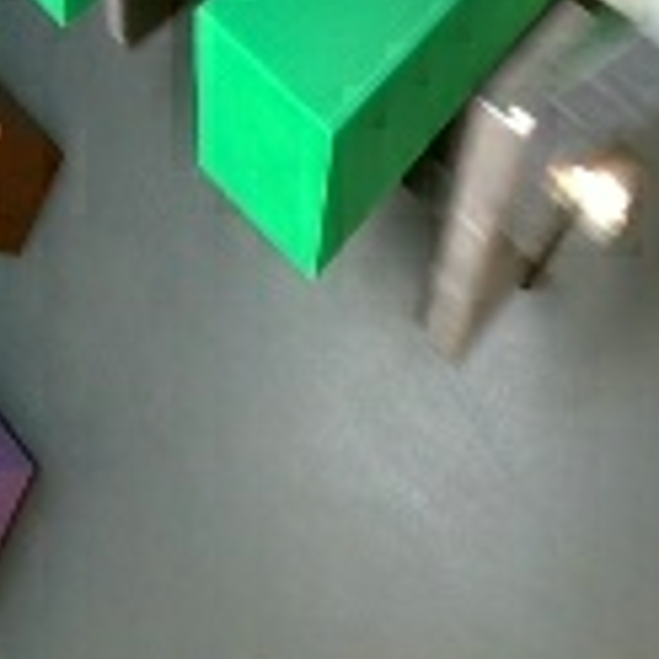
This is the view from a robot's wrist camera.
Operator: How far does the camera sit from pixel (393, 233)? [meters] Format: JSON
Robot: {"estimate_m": 0.223}
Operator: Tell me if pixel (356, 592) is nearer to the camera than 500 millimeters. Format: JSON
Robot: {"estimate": true}
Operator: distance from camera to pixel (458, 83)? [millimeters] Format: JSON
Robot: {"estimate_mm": 165}
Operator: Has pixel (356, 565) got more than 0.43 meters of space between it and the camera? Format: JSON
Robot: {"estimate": false}
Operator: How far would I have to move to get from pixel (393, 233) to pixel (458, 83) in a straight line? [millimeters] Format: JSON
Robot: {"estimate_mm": 61}
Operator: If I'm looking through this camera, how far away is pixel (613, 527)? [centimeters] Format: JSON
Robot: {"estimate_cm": 20.5}
